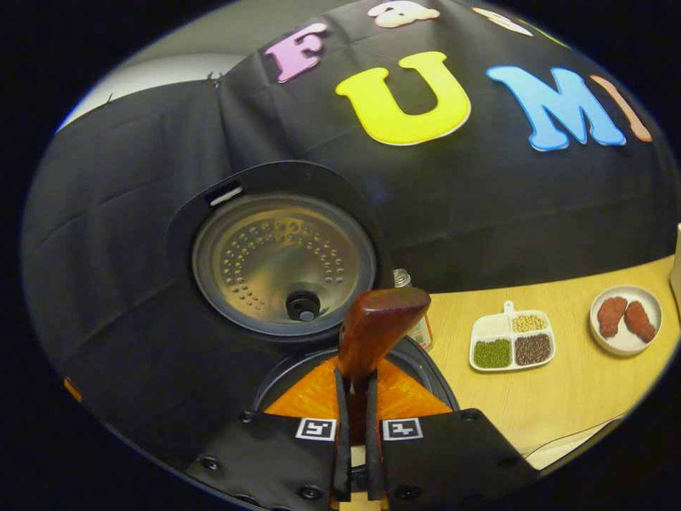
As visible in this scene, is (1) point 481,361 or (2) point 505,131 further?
(2) point 505,131

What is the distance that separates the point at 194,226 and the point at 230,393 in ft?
2.572

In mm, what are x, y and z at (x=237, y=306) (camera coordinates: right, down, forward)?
(-119, 65, 234)

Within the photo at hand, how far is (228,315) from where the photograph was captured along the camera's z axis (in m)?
0.231

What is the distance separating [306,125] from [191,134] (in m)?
0.562

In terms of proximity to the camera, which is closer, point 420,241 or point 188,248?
point 188,248

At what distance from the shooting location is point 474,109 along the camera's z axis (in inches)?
15.15

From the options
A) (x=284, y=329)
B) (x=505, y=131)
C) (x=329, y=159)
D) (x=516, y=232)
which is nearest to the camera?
(x=284, y=329)

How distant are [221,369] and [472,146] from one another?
1.086 meters

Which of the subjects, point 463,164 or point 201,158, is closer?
point 463,164

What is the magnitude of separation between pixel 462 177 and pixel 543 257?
347 mm

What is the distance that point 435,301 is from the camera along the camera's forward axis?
0.571 metres

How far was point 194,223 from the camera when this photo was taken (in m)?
0.174

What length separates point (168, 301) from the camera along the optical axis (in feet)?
1.865

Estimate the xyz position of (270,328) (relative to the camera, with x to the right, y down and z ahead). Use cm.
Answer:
(-8.7, 10.0, 25.5)

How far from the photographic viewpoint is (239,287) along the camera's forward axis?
8.90 inches

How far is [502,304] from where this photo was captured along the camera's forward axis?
16.73 inches

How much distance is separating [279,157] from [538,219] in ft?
2.760

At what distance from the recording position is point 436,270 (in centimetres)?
62.1

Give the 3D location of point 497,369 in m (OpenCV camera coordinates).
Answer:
(0.260, 0.218, 0.266)

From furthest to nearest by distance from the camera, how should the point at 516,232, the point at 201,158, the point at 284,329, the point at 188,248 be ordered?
the point at 201,158 > the point at 516,232 > the point at 284,329 > the point at 188,248

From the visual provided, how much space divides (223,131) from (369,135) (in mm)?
704

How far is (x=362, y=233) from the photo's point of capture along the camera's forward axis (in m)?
0.204
